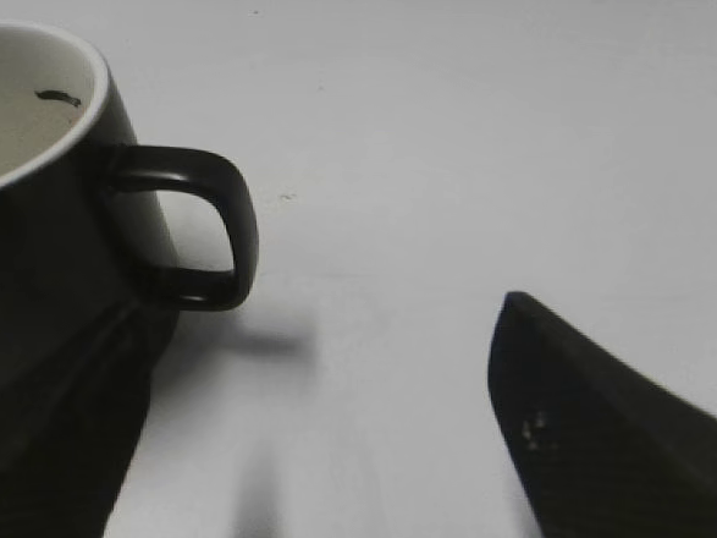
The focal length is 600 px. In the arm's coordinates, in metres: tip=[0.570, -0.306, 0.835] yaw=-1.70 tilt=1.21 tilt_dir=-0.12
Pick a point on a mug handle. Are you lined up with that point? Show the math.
Mug handle: at (202, 174)
Spot straight below the gripper: (322, 475)
Offset right in the image: about -0.028 m
Offset up in the image: about 0.043 m
Image right, in the arm's axes = (cos(yaw), sin(yaw)) = (cos(-1.70), sin(-1.70)) = (-0.129, -0.992)
Image up, in the arm's axes = (-sin(yaw), cos(yaw)) = (0.992, -0.129)
Move = offset right * image right + offset up * image up = -0.028 * (-0.129, -0.992) + 0.043 * (0.992, -0.129) = (0.046, 0.022) m
New position = tip + move = (0.570, -0.306) + (0.046, 0.022) = (0.616, -0.284) m
Distance to move = sqrt(0.046^2 + 0.022^2) = 0.051 m
Lined up (within 0.02 m)? 0.051 >= 0.02, so no
